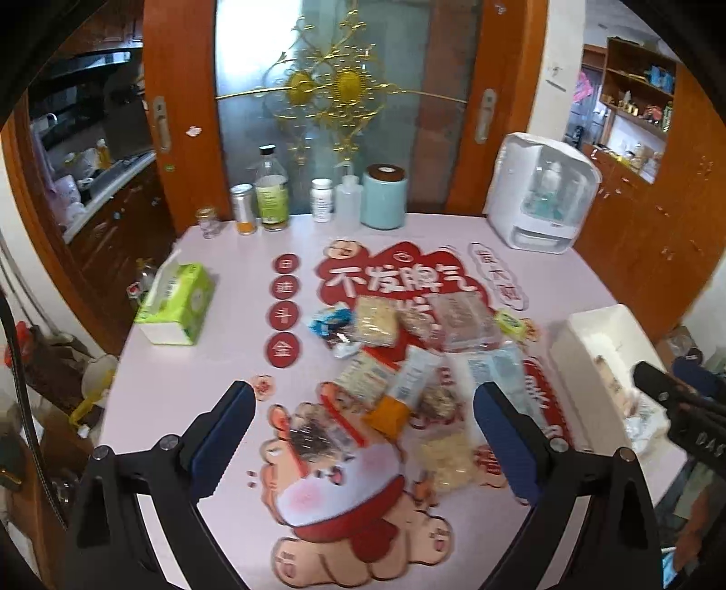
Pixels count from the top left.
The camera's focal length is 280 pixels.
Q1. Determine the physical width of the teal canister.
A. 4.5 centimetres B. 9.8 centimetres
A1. B

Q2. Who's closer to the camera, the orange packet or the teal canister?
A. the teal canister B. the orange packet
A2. B

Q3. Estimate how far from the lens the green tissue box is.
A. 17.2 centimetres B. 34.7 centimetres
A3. B

